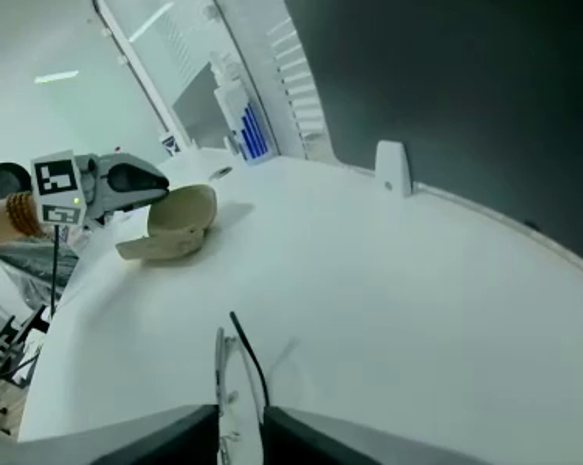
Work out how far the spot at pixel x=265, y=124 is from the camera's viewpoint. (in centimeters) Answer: 53.1 centimeters
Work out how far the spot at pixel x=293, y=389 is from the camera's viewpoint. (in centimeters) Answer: 13.4 centimeters
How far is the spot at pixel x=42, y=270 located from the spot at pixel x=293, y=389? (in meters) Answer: 0.686 meters
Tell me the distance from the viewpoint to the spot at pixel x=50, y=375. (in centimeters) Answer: 18.1 centimeters
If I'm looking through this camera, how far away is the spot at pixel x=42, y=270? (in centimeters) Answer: 39.0 centimeters
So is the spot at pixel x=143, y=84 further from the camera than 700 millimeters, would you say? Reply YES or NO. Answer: YES
